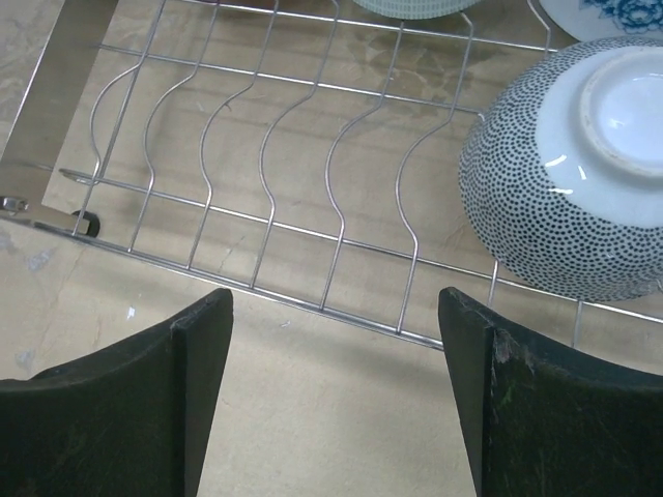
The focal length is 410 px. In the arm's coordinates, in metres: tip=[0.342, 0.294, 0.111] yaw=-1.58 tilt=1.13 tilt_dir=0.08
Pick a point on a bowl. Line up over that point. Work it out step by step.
Bowl: at (563, 157)
Where the gripper would land: (366, 317)
Error right in the picture ≈ 0.083 m
Error up in the picture ≈ 0.047 m
Picture right, in the arm's axes = (cos(yaw), sin(yaw)) = (cos(-1.58), sin(-1.58)) = (-0.009, -1.000)
Picture up, in the arm's axes = (-sin(yaw), cos(yaw)) = (1.000, -0.009)
Move = error right · picture right + error up · picture up = 0.083 · (-0.009, -1.000) + 0.047 · (1.000, -0.009) = (0.046, -0.083) m
Target = tip + move = (0.342, 0.294) + (0.046, -0.083) = (0.388, 0.211) m
Distance to move = √(0.046² + (-0.083)²) = 0.095 m
Lined up to begin with (within 0.02 m)? 0.095 ≥ 0.02, so no
